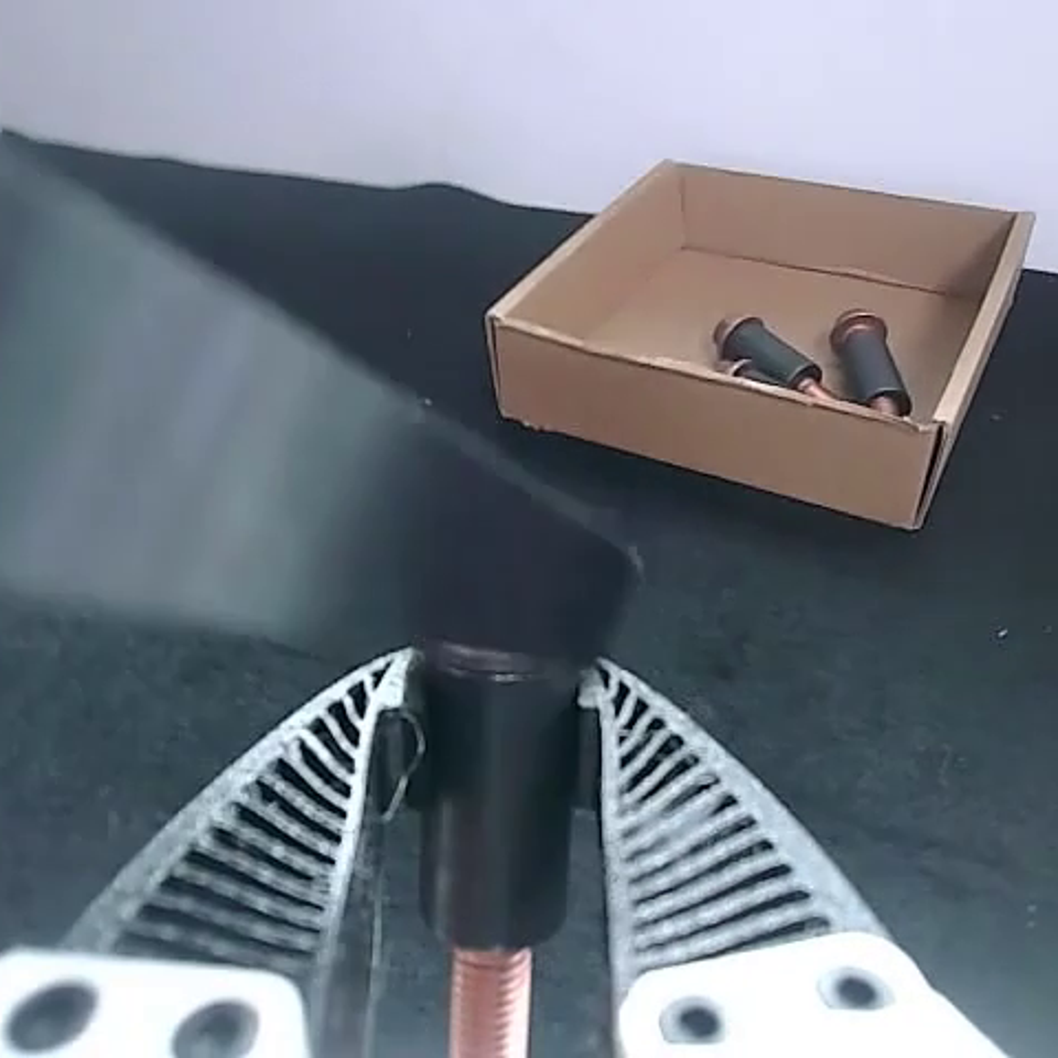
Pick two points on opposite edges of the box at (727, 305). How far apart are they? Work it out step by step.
Real size: about 15.5 cm
Edge pixels: (549, 257), (978, 374)
Size in the image = sqrt((978 - 549)^2 + (374 - 257)^2) = 445 px
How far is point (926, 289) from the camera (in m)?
0.401
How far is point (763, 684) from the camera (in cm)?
26.4
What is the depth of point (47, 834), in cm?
24.0
